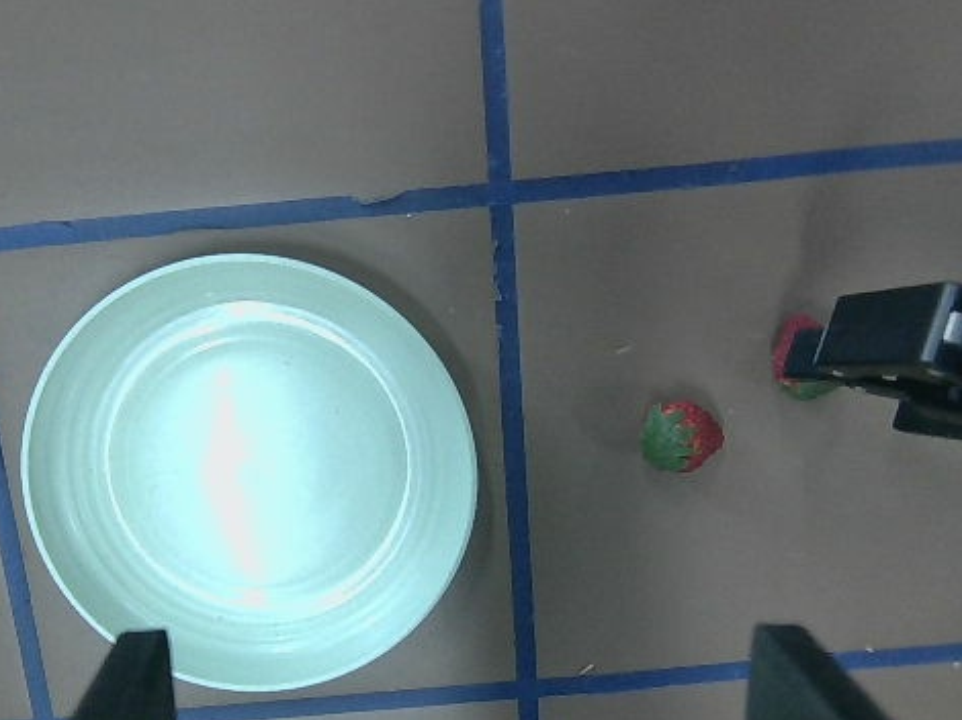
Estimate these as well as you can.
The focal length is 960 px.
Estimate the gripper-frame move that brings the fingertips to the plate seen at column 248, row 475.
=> Left: 3.2 in, down: 1.8 in and forward: 10.6 in.
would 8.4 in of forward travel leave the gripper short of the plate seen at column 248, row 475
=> Yes.
